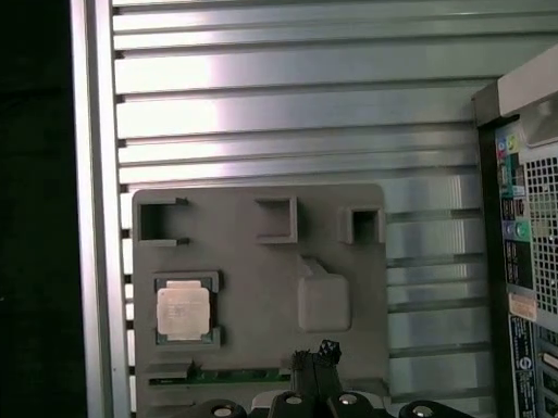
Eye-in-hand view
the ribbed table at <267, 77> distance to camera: 381 millimetres
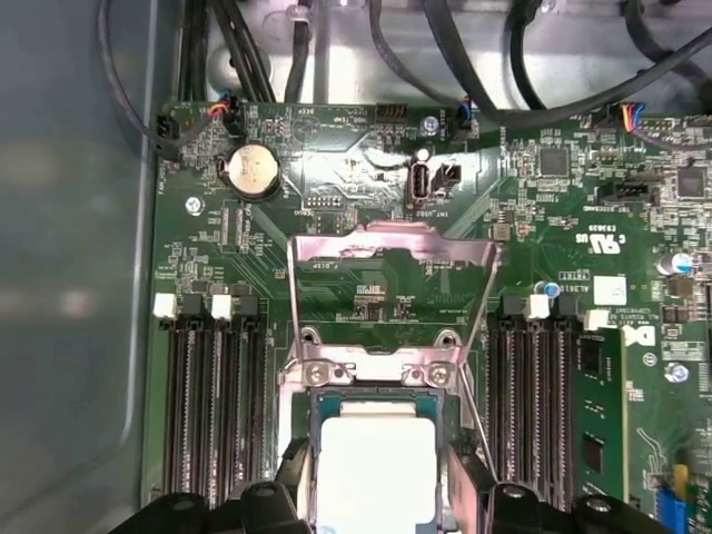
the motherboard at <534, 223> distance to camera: 181 millimetres
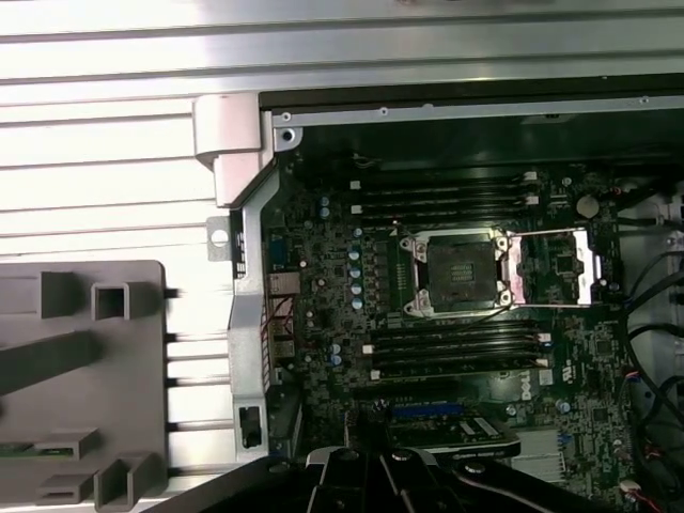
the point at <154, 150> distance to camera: 380 millimetres
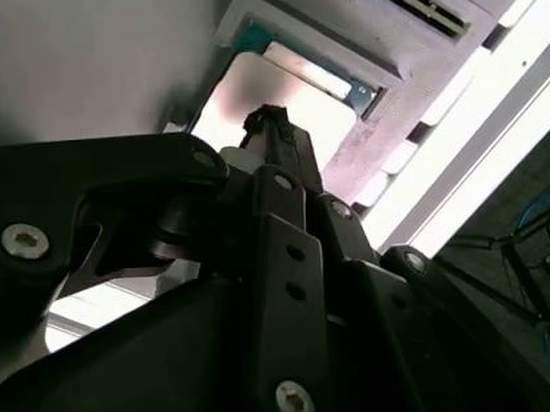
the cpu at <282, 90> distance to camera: 158 millimetres
